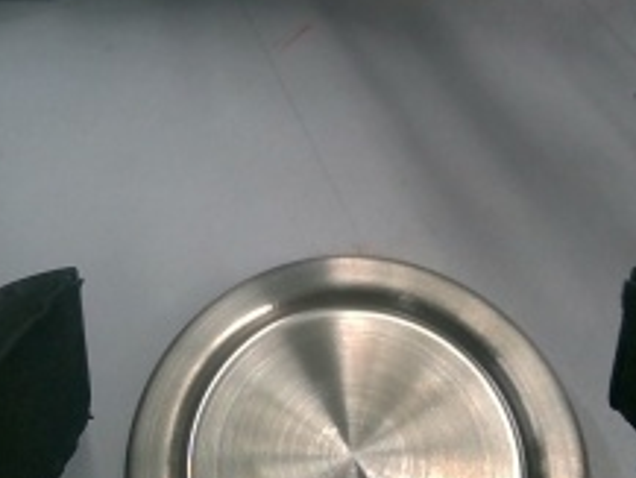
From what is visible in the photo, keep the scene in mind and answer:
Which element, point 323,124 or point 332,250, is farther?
point 323,124

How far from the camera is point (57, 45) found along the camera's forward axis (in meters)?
0.180

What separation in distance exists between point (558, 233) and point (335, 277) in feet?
0.193

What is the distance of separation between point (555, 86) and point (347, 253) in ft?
0.249

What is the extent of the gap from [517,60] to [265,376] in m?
0.118

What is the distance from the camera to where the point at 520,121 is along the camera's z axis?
6.43 inches

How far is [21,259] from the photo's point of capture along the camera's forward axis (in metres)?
0.141

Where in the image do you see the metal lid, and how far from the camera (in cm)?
[356,450], 10.0 cm

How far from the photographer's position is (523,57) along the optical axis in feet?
0.580

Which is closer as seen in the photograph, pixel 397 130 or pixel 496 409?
pixel 496 409

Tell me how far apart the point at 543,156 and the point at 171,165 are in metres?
0.090

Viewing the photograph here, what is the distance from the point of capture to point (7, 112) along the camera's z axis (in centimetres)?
16.6

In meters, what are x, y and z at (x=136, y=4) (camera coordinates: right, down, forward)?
(-0.054, -0.070, 0.191)

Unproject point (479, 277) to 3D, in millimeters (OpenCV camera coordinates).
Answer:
(34, 8, 138)

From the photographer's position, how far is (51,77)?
17.3 centimetres

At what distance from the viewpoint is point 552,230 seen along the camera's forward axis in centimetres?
14.5

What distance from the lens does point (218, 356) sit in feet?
0.353

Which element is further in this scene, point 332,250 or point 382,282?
point 332,250
